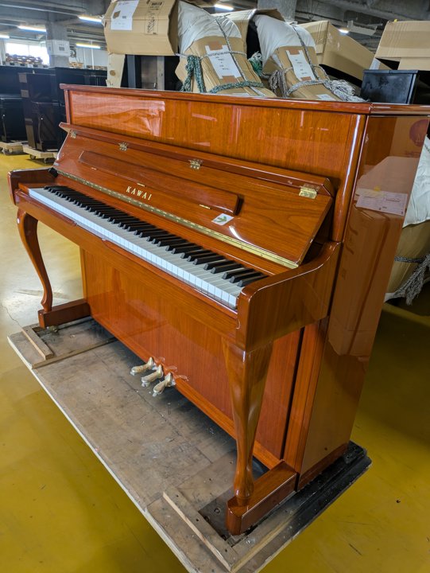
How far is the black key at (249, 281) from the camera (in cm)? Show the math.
Opposite edges: (236, 285), (261, 274)
True size ≈ 6.2 cm
Size in pixels = √((261 − 236)² + (285 − 274)²) = 27 px
Focal length ≈ 410 px
Depth = focal length × true size ÷ size in pixels = 410 × 6.2 ÷ 27 = 94.1 cm
